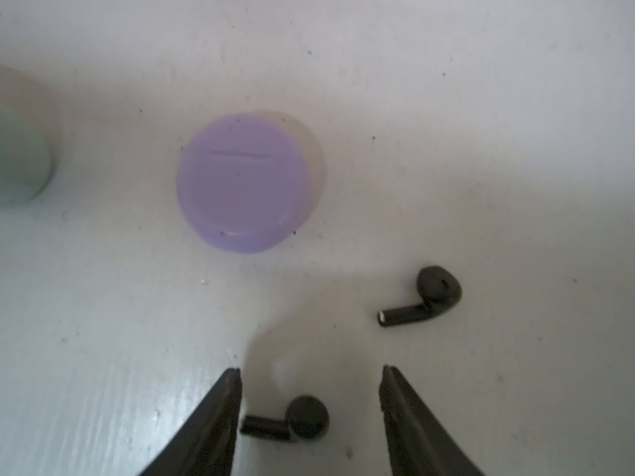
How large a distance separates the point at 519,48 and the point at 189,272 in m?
0.176

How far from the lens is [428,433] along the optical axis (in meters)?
0.067

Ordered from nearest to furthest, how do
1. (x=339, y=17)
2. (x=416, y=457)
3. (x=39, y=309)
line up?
(x=416, y=457) → (x=39, y=309) → (x=339, y=17)

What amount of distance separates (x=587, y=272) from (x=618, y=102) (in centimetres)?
7.7

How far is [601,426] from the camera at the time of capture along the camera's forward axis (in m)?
0.108

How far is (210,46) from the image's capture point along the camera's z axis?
0.388 ft

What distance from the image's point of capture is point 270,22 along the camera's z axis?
12.1 cm

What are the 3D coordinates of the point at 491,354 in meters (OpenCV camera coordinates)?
(0.069, 0.043, 0.109)

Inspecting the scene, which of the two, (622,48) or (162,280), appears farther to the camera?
(622,48)

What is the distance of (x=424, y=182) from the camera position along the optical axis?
115 millimetres

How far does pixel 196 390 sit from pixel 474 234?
12.6 centimetres

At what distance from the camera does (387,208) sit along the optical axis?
11.3cm

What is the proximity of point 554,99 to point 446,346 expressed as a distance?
11.5 cm

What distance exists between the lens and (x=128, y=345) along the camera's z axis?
103mm

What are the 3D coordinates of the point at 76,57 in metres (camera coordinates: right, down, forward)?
(-0.108, -0.076, 0.115)

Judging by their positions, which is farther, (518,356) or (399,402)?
(518,356)

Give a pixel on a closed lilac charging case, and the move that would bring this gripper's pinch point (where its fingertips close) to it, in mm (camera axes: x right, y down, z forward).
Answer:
(244, 181), offset (-22, -66, -3)

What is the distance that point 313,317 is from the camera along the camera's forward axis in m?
0.107
